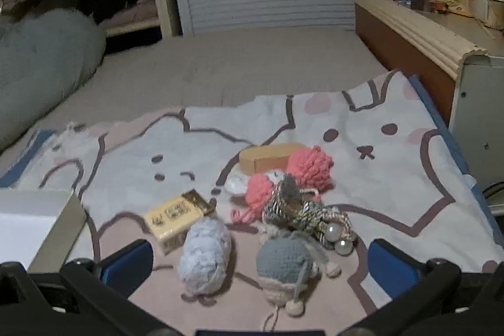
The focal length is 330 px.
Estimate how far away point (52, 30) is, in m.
0.896
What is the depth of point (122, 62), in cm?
99.7
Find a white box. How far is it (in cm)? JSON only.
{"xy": [5, 201], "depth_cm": 41.1}
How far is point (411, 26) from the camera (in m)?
0.495
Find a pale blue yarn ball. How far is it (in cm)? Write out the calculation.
Location: (207, 261)
Endpoints: (181, 253), (229, 261)
Size in pixels = √((229 - 181)² + (261 - 253)²) = 49 px
Real size ≈ 4.6 cm
Depth = focal length · real size / size in pixels = 330 · 4.6 / 49 = 31.0 cm
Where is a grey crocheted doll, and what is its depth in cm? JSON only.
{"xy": [287, 263], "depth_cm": 27.0}
